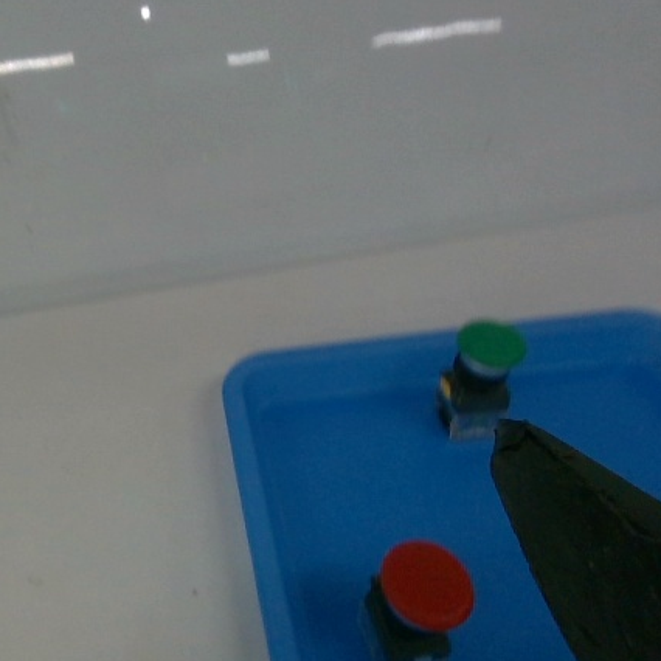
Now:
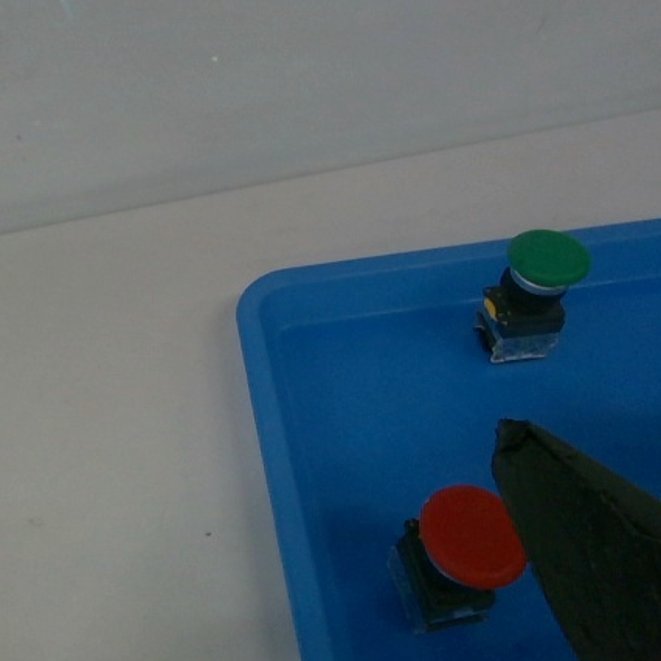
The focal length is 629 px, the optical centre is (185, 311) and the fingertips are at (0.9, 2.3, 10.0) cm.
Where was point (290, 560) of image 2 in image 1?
[269, 613]
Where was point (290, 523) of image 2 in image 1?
[269, 579]
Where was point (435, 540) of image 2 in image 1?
[395, 590]
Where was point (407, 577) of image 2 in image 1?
[374, 631]
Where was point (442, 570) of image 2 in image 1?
[402, 617]
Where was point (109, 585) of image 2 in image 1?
[102, 640]
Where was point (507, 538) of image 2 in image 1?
[456, 586]
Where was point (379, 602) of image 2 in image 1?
[350, 656]
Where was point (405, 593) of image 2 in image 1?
[373, 646]
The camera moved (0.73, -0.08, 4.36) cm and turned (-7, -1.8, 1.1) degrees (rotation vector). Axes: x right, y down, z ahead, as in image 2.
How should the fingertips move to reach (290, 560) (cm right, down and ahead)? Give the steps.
Match in image 1: (269, 613)
Lens distortion: small
Corrected for the turn = (269, 613) rotated by (7, 1.8, -1.1) degrees = (289, 523)
Parallax in y = 523 - 560 = -37 px
Pixels from centre = 523 - 311 = 212 px
Depth = (focal length * move down - pixels from centre * move ahead) / parallax = (629 * (-0.08) - 212 * 4.36) / (-37) = (-50.32 - 924.32) / (-37) = -974.64 / (-37) = 26.3 cm
Right of the camera = (x - centre x) * depth / focal length = (290 - 185) * 26.3 / 629 = 4.4 cm
Down from the camera = (y - centre y) * depth / focal length = (560 - 311) * 26.3 / 629 = 10.4 cm
Offset = (right, down, depth) - fingertips = (4.4, 10.4, 26.3) - (0.9, 2.3, 10.0) = (3.5, 8.1, 16.3) cm
Between the fingers? no
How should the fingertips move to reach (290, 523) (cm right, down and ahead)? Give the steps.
Match in image 1: (269, 579)
Lens distortion: small
Corrected for the turn = (269, 579) rotated by (7, 1.8, -1.1) degrees = (289, 492)
Parallax in y = 492 - 523 = -31 px
Pixels from centre = 492 - 311 = 181 px
Depth = (focal length * move down - pixels from centre * move ahead) / parallax = (629 * (-0.08) - 181 * 4.36) / (-31) = (-50.32 - 789.16) / (-31) = -839.48 / (-31) = 27.1 cm
Right of the camera = (x - centre x) * depth / focal length = (290 - 185) * 27.1 / 629 = 4.5 cm
Down from the camera = (y - centre y) * depth / focal length = (523 - 311) * 27.1 / 629 = 9.1 cm
Offset = (right, down, depth) - fingertips = (4.5, 9.1, 27.1) - (0.9, 2.3, 10.0) = (3.6, 6.8, 17.1) cm
Between the fingers? no
